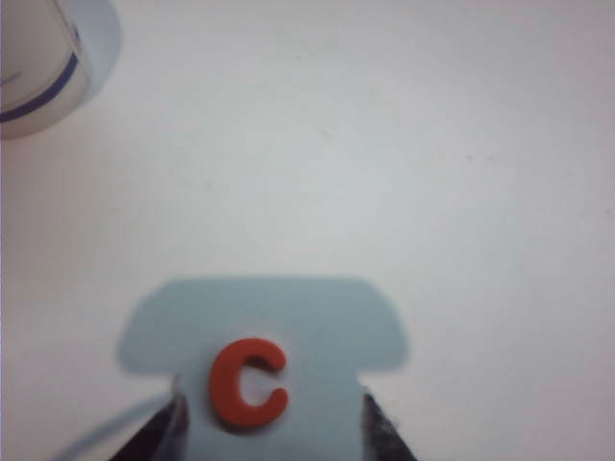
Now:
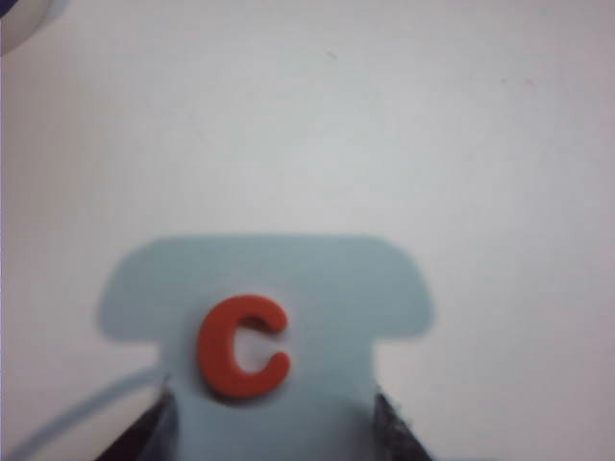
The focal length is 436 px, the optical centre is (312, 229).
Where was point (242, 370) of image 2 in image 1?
[247, 403]
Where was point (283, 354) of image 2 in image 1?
[283, 390]
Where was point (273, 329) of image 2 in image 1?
[274, 368]
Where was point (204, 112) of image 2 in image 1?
[215, 181]
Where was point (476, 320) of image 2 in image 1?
[447, 358]
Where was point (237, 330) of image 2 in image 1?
[243, 369]
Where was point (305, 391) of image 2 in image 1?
[301, 422]
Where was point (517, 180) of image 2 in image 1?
[480, 237]
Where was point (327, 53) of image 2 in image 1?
[318, 130]
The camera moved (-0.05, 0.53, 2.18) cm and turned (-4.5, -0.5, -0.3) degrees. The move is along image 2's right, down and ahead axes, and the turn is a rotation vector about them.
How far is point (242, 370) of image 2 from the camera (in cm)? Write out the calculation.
Match in image 1: (247, 403)
Lens distortion: small
With the camera's turn undone = (247, 403) rotated by (4.5, 0.5, 0.3) degrees = (252, 364)
Disparity in x = 252 - 242 = 10 px
Pixels from centre = 252 - 312 = -60 px
Depth = (focal length * move right - pixels from centre * move ahead) / disparity = (436 * (-0.05) - (-60) * 2.18) / 10 = (-21.8 - (-130.8)) / 10 = 109 / 10 = 10.9 cm
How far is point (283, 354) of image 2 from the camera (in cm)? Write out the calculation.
Match in image 1: (283, 390)
Lens distortion: small
With the camera's turn undone = (283, 390) rotated by (4.5, 0.5, 0.3) degrees = (287, 352)
Disparity in x = 287 - 283 = 4 px, too small to triangulate
Depth ~ 10.7 cm
